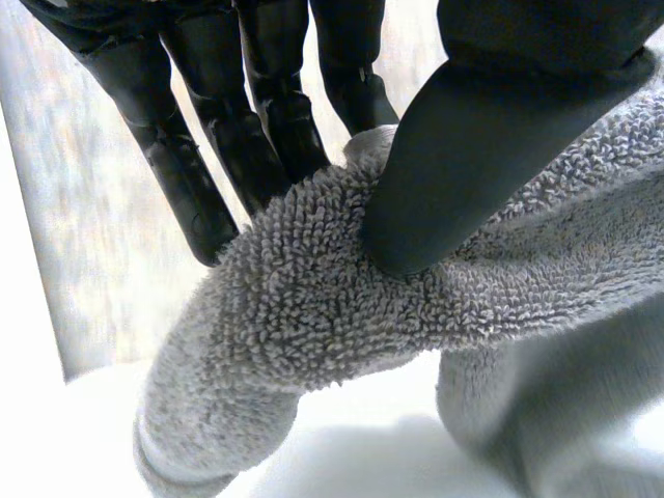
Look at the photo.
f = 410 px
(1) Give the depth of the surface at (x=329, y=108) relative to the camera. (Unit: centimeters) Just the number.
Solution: 67.2
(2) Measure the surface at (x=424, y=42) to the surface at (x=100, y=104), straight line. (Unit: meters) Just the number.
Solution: 0.532
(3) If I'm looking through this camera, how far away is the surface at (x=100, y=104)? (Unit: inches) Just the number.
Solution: 25.0
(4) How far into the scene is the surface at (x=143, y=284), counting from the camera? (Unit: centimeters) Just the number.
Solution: 67.7
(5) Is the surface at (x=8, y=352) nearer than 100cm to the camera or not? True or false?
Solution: True
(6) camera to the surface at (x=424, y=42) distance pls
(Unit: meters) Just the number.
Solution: 0.671
